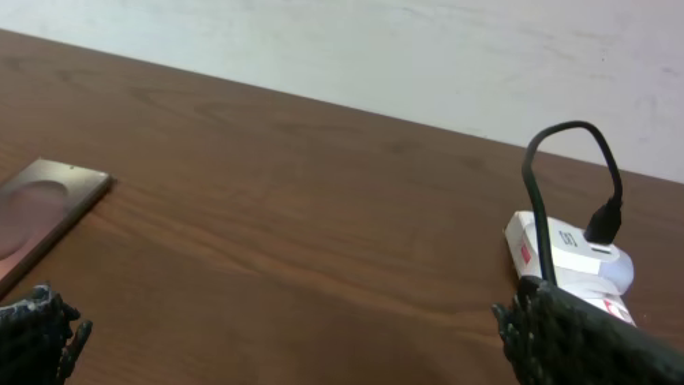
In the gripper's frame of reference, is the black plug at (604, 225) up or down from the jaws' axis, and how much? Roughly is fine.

Down 4 in.

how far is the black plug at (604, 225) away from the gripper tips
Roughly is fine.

Approx. 12 in.

